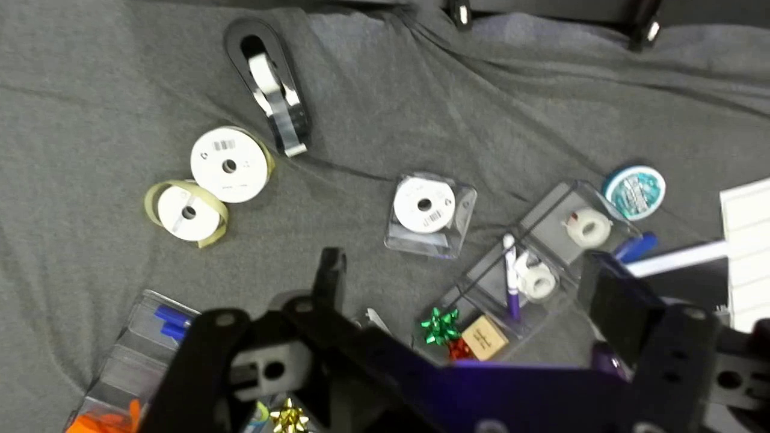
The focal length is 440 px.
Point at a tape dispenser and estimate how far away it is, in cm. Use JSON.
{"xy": [257, 56], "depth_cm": 54.0}
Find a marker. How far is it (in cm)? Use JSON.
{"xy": [512, 278], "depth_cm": 66.6}
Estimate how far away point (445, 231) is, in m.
0.630
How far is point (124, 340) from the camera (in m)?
0.690
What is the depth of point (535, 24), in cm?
56.6
